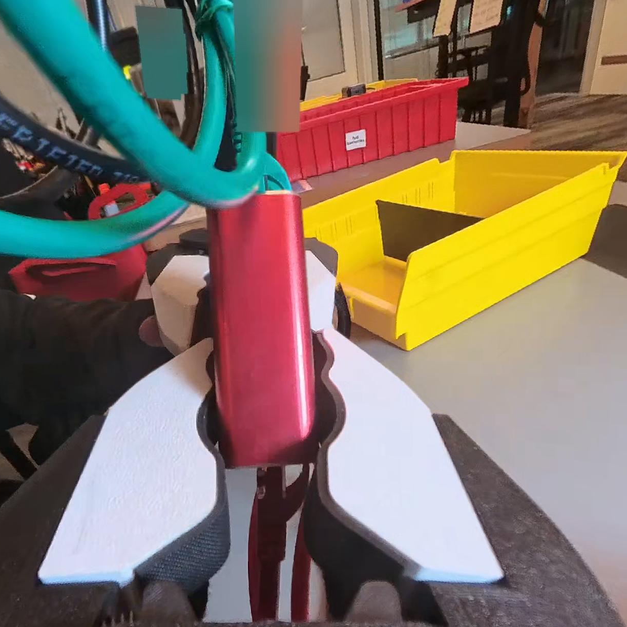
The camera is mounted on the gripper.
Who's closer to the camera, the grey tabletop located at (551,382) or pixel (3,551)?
pixel (3,551)

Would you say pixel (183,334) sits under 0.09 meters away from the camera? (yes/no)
no

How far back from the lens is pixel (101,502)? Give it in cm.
around 7 centimeters

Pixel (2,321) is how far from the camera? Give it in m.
around 0.35 meters

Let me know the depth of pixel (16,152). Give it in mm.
around 3091 millimeters

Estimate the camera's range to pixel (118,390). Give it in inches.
around 14 inches

